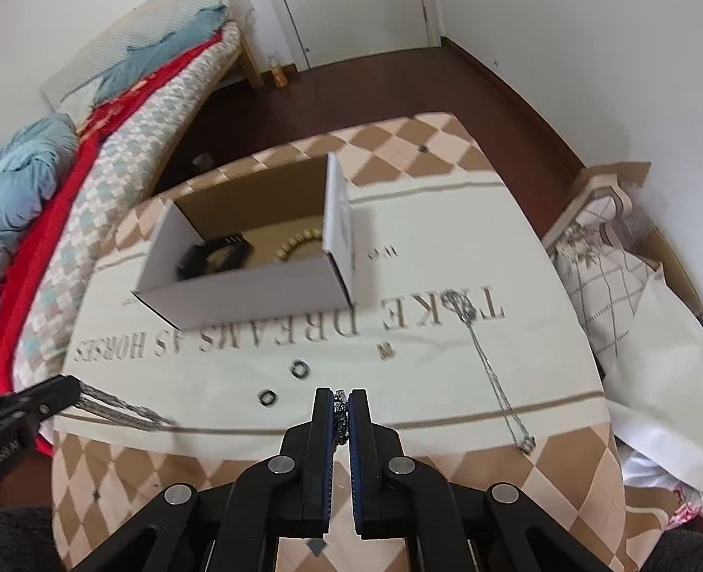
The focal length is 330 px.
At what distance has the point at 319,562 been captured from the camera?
0.167 metres

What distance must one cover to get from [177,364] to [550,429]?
0.318m

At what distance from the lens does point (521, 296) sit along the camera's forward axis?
246mm

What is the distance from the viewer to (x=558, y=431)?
18.3cm

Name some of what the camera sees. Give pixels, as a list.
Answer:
- fine silver chain bracelet (341, 422)

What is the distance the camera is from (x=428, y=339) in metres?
0.243

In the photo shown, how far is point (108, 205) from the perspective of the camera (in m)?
0.532

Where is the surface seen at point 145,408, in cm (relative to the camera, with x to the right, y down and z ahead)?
(-18.7, 10.8, 24.7)

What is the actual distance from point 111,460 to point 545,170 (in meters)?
1.268

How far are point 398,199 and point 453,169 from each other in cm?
7.6

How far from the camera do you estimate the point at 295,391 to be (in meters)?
0.242

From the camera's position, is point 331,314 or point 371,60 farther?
point 371,60

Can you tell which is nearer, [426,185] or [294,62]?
[426,185]

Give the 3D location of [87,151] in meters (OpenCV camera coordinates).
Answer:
(-0.671, -0.365, 0.609)

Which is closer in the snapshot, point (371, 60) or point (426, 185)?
point (426, 185)

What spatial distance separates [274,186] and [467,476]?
0.968 feet

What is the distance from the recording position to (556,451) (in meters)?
0.176

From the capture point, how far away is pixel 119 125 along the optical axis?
0.721 metres
